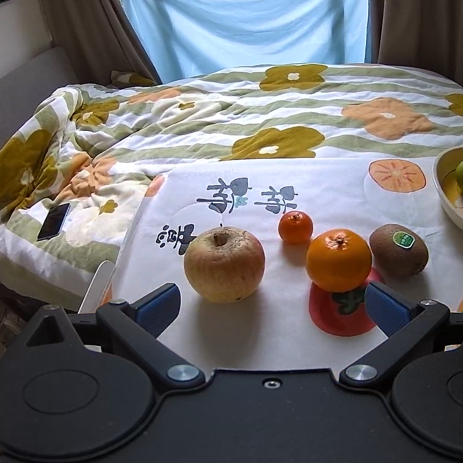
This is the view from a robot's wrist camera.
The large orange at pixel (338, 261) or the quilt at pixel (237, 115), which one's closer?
The large orange.
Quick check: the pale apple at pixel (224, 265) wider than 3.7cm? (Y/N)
Y.
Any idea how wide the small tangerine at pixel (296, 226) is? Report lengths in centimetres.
Roughly 3.8cm.
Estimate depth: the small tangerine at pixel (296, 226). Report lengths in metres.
Roughly 0.313m.
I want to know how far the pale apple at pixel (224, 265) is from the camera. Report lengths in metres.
Roughly 0.243m.
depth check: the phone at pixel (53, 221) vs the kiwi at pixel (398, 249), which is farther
The phone.
